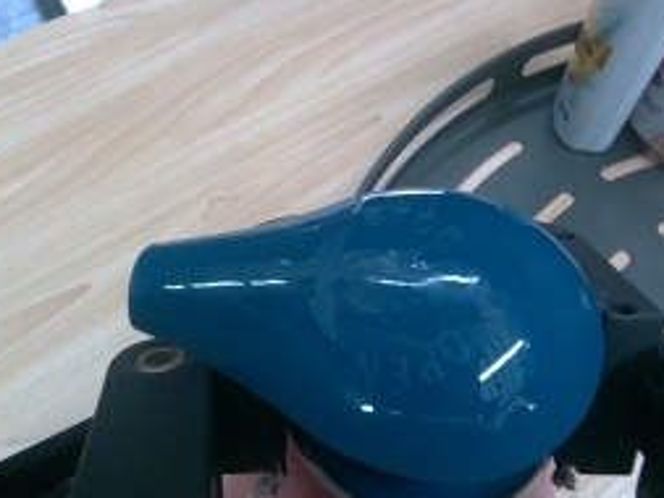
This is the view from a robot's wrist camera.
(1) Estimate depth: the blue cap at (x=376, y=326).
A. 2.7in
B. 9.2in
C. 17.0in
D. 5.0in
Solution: A.
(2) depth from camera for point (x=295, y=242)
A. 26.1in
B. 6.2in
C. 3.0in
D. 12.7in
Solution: C.
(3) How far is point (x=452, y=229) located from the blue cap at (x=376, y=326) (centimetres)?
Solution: 1.7cm
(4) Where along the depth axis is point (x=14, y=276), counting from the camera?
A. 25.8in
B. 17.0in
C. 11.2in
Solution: C.
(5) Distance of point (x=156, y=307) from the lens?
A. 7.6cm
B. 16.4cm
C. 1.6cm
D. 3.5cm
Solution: A.
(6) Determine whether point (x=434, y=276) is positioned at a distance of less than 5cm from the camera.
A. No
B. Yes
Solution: A.
